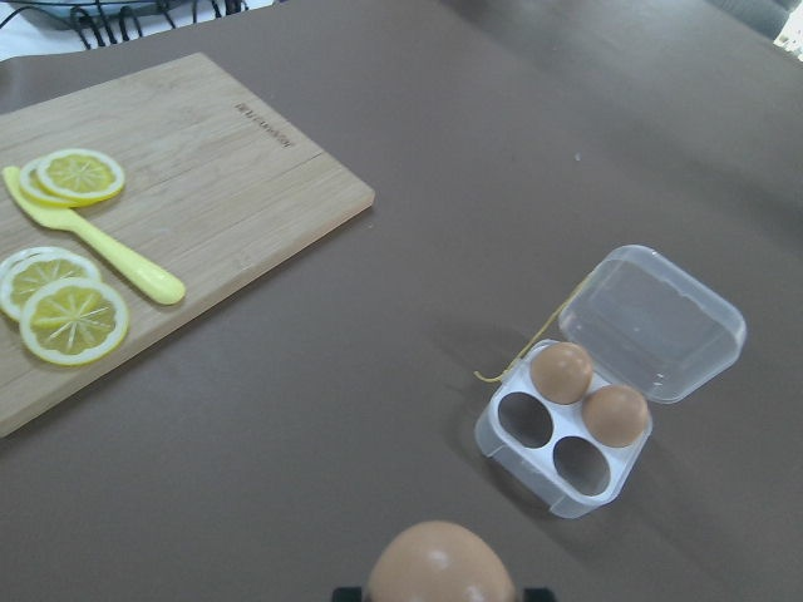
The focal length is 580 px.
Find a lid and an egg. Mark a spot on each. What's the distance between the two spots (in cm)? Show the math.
Lid: at (659, 332), depth ≈ 39.8 cm
Egg: at (436, 561), depth ≈ 15.5 cm
Offset in the image plane ≈ 17.3 cm
Depth offset = 39.8 − 15.5 = 24.3 cm
Distance = √(offset in the image plane² + depth offset²) = √(17.3² + 24.3²) = 29.8 cm
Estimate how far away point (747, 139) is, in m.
0.813
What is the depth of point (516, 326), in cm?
49.0
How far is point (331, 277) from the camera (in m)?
0.469
